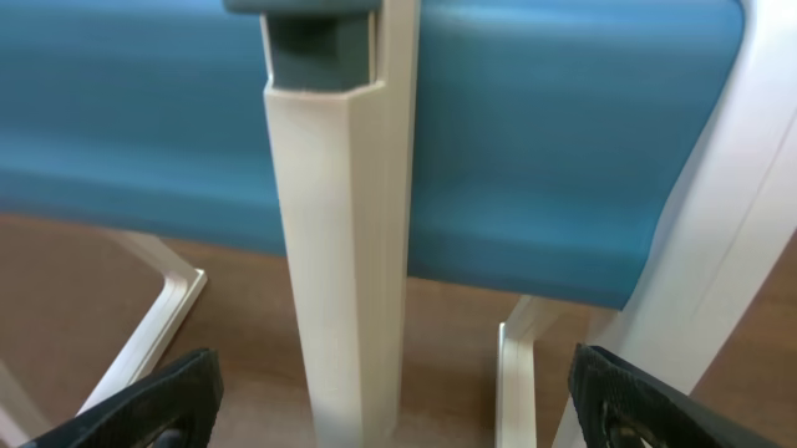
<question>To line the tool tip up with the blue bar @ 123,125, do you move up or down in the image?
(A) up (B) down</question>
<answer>(A)</answer>
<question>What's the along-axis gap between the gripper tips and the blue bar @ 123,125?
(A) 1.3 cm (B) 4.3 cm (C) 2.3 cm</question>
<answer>(B)</answer>
